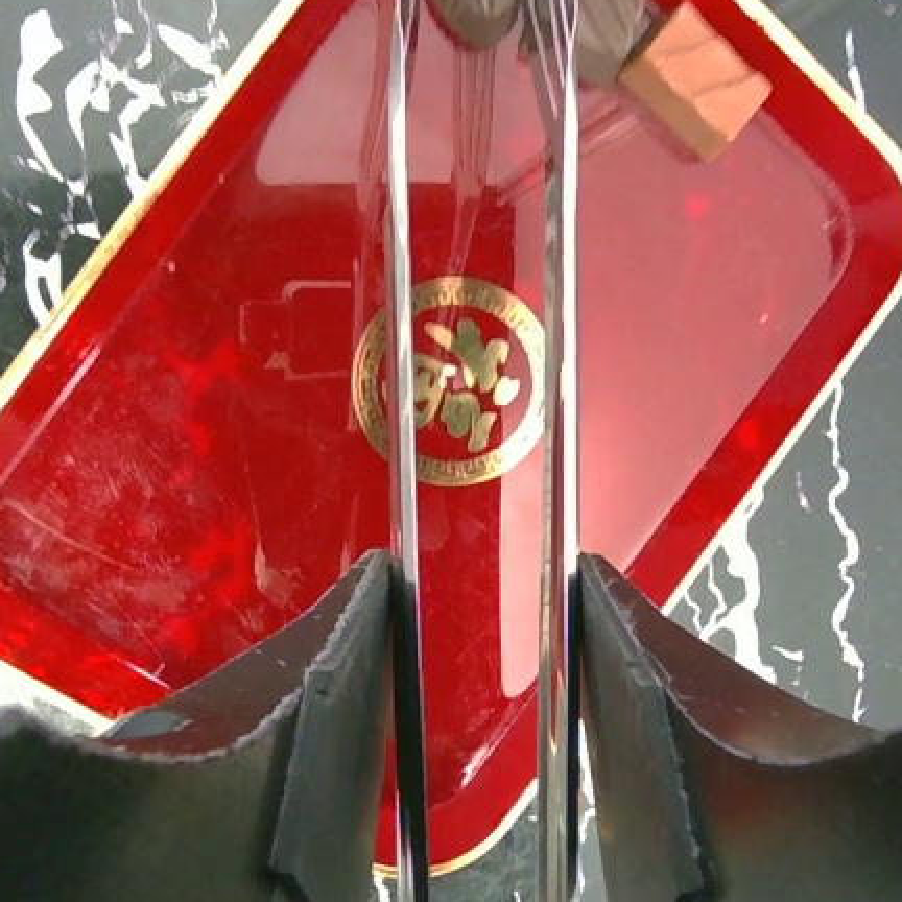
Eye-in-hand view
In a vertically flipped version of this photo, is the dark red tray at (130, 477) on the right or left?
Left.

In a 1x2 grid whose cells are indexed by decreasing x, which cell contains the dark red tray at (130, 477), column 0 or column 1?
Column 1.

